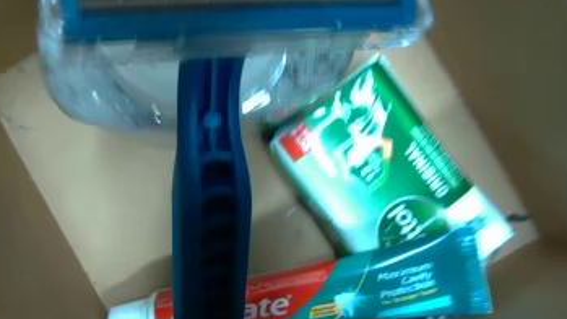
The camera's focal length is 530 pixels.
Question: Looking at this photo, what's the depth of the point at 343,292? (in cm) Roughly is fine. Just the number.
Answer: 20

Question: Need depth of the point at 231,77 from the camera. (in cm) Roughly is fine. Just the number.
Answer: 7

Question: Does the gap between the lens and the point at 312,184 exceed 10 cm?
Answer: yes

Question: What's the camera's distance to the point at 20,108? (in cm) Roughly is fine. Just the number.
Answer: 22

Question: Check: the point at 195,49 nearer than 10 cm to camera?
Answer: yes

